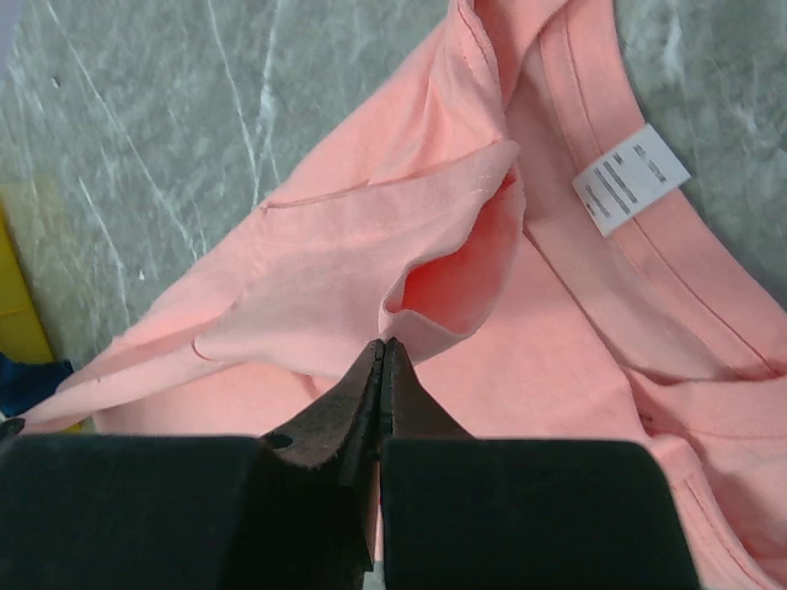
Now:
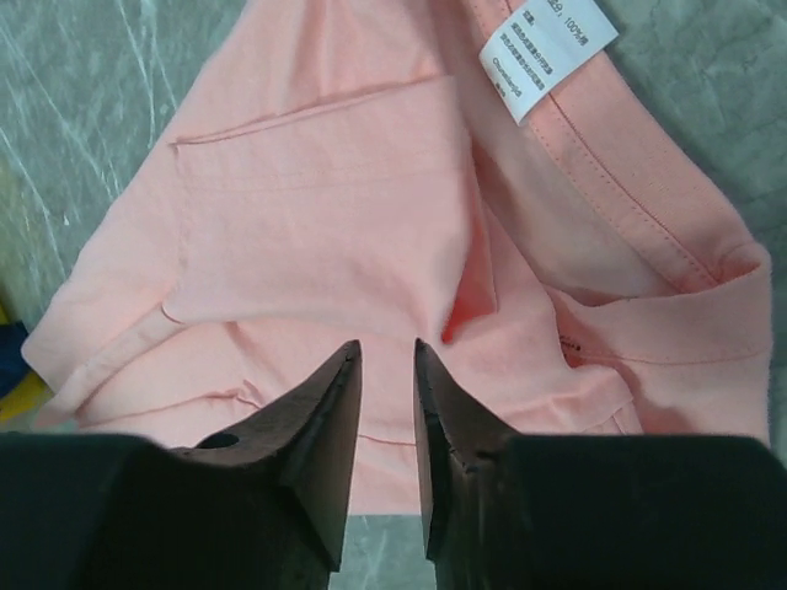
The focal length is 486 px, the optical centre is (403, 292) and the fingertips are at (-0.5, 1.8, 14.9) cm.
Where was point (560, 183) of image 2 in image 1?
[638, 285]
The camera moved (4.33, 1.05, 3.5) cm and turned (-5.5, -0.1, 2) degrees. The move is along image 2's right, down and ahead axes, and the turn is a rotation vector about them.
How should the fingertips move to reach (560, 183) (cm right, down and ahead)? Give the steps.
In image 1: (638, 285)
Lens distortion: small
With the camera's turn undone = (638, 285) rotated by (5.5, 0.1, -2) degrees = (639, 230)
Parallax in x = 639 − 560 = 79 px
Pixels from centre = 639 − 403 = 236 px
Depth = (focal length × move right − pixels from centre × move ahead) / parallax = (486 × 4.33 − 236 × 3.5) / 79 = (2104.38 − 826) / 79 = 1278.38 / 79 = 16.2 cm
Right of the camera = (x − centre x) × depth / focal length = (560 − 403) × 16.2 / 486 = 5.2 cm
Down from the camera = (y − centre y) × depth / focal length = (183 − 292) × 16.2 / 486 = -3.6 cm
Offset = (right, down, depth) − fingertips = (5.2, -3.6, 16.2) − (-0.5, 1.8, 14.9) = (5.7, -5.4, 1.3) cm
Between the fingers? no
